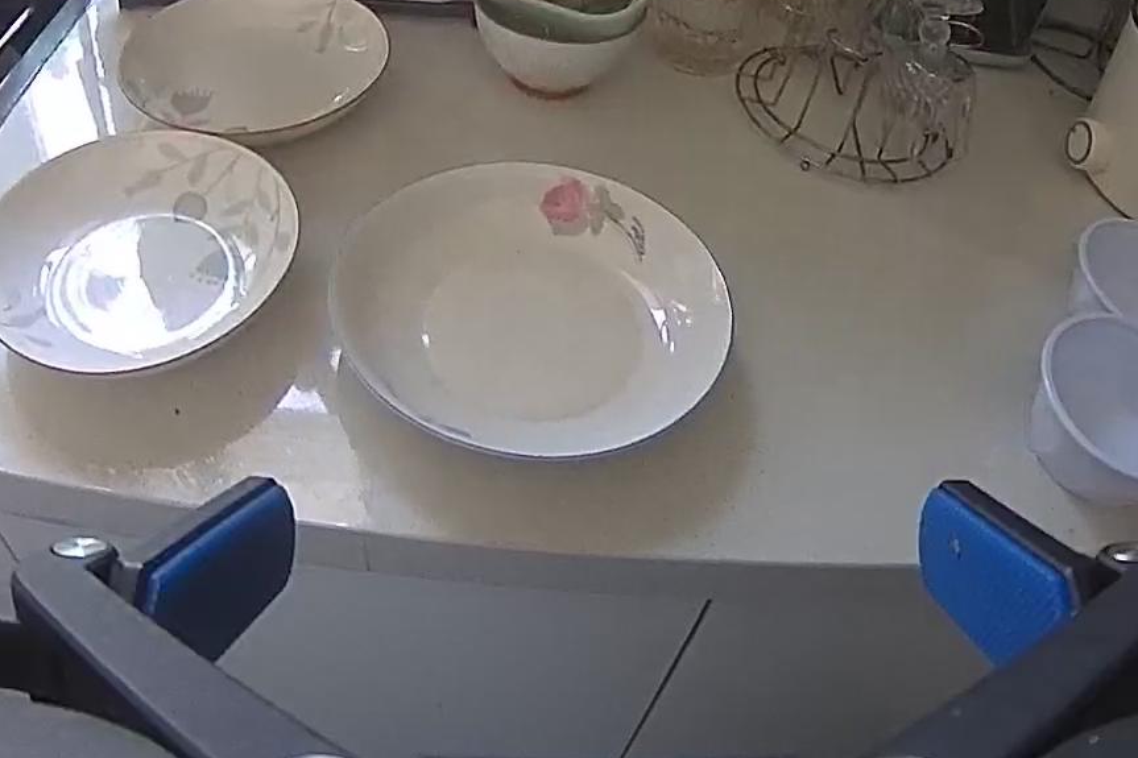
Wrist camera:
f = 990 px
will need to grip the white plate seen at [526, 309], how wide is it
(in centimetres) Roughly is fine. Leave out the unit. 20
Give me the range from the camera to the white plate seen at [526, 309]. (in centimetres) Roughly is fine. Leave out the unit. 53
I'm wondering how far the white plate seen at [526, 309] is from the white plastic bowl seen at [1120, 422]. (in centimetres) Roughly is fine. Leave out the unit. 35
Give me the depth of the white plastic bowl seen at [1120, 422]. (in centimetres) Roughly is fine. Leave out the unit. 52
